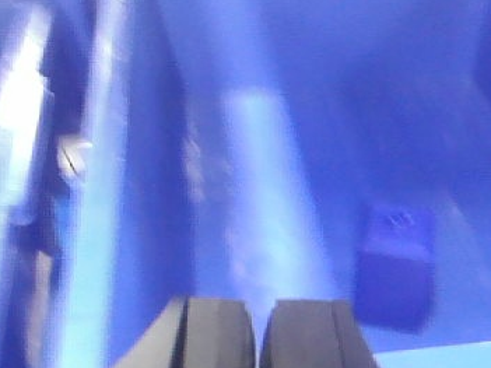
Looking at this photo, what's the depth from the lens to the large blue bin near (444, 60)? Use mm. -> 668 mm
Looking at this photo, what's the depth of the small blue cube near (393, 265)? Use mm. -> 412 mm
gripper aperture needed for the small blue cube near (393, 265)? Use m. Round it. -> 0.04 m
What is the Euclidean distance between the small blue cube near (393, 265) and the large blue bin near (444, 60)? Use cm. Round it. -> 32 cm
